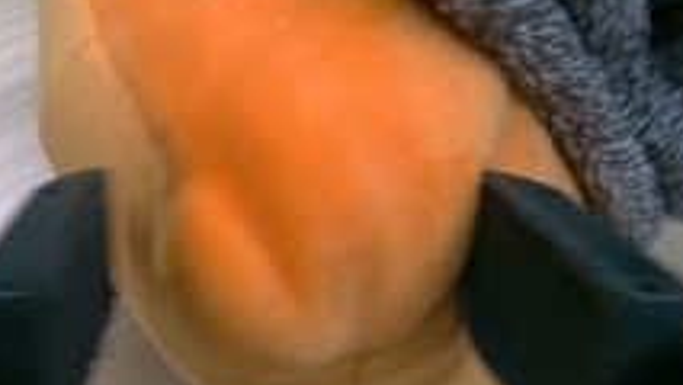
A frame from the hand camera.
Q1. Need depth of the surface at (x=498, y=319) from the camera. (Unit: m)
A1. roughly 0.096 meters

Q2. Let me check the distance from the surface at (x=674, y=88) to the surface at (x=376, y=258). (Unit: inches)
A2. roughly 3.1 inches

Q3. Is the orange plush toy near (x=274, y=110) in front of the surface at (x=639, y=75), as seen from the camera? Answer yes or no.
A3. yes

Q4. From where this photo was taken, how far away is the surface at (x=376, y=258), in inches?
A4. roughly 3.7 inches

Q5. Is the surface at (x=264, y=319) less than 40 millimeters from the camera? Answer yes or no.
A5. no

